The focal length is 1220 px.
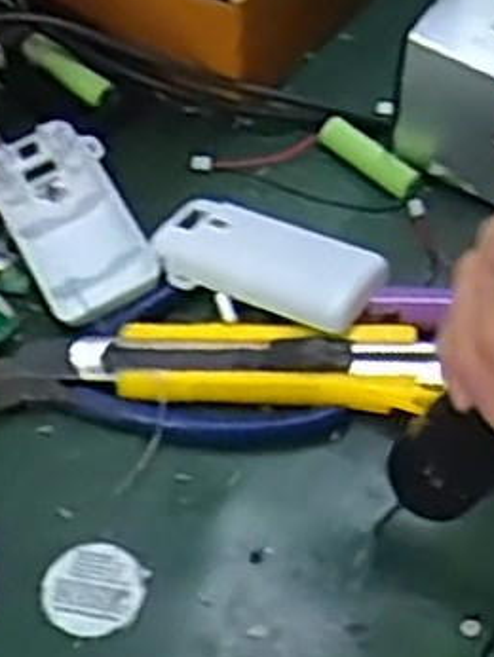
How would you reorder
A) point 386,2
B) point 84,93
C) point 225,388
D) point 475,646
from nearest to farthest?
point 475,646 → point 225,388 → point 84,93 → point 386,2

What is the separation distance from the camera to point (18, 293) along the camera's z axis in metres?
0.503

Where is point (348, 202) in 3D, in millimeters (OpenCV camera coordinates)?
(44, -55, 529)

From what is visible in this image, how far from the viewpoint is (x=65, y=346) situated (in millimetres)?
476

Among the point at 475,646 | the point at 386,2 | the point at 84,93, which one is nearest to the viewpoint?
the point at 475,646

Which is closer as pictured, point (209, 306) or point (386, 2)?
point (209, 306)

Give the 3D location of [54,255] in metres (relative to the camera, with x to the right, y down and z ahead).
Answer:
(-0.078, -0.030, 0.501)

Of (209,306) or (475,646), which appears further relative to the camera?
(209,306)

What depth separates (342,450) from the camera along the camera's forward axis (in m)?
0.469

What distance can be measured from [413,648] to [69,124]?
26.0cm

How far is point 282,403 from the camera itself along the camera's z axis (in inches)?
18.60

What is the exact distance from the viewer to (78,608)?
435mm

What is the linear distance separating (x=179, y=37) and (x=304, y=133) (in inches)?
2.77

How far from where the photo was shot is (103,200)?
512 millimetres

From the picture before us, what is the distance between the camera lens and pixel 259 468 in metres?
0.464

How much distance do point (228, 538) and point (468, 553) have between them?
3.44 inches

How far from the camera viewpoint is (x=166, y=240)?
0.497 metres

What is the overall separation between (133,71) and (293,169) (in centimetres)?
8.4

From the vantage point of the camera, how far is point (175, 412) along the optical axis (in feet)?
1.544

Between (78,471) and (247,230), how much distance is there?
11.7cm

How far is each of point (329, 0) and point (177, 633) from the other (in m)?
0.337

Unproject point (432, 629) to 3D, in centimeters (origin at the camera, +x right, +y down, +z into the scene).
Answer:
(6.5, 10.6, 43.1)

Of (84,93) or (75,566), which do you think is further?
(84,93)
